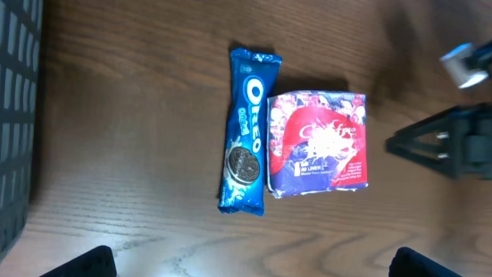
[request] L/R offset to the red-and-purple packet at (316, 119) from the tips?
[reply] right 77 mm
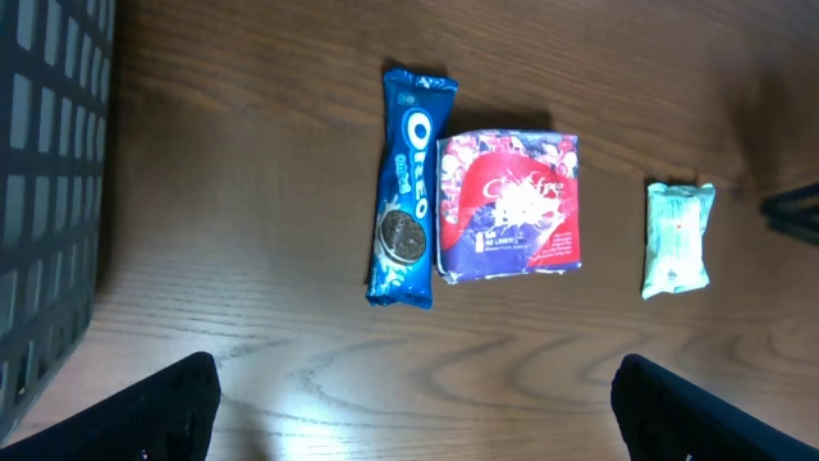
[request] L/R offset to the red-and-purple packet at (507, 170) from the tips?
[reply] right 77 mm
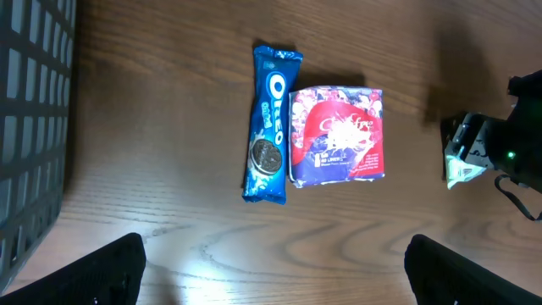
[request] L/R offset to the red-and-purple packet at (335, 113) from the tips?
[reply] right 77 mm
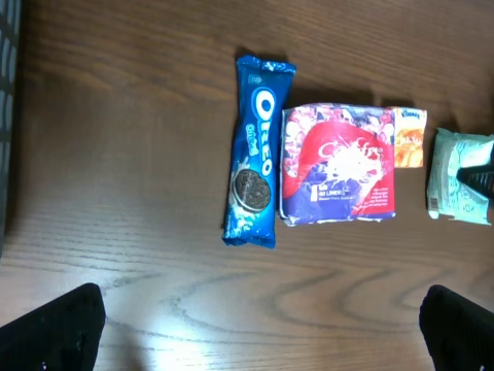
[request] L/R offset to the green packet from the tips?
[reply] right 261 mm
